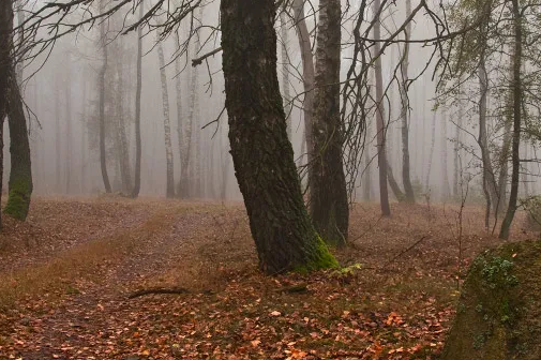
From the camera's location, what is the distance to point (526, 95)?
13.5 metres

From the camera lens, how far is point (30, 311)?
24.6 ft

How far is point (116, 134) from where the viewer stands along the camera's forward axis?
4017 centimetres

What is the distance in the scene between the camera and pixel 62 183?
5496 centimetres

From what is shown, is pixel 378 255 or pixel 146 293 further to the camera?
pixel 378 255

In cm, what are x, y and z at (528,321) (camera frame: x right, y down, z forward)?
(186, 102, 401)

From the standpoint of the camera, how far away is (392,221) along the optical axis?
1754 centimetres

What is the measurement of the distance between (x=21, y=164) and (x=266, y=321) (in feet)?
37.7

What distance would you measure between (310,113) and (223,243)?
3506 millimetres

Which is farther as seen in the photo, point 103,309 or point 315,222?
point 315,222

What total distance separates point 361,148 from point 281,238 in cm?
191

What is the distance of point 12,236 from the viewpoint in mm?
12703

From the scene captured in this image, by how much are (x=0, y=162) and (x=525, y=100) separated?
12.7 meters

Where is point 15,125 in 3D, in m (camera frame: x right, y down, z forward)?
(-6.86, -1.47, 15.13)

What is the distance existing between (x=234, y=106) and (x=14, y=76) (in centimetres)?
814

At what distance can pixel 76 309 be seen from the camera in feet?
25.6

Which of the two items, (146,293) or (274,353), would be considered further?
(146,293)

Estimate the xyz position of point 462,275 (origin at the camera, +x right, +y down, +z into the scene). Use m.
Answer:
(2.73, 1.36, 7.90)

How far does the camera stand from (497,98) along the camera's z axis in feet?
48.0

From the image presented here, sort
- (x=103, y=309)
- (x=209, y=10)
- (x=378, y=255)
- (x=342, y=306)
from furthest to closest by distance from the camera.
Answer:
(x=209, y=10), (x=378, y=255), (x=103, y=309), (x=342, y=306)

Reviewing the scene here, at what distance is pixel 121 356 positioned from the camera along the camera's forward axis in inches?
234

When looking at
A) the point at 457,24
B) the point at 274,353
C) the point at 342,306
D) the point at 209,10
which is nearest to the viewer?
the point at 274,353

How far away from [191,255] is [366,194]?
1894 centimetres
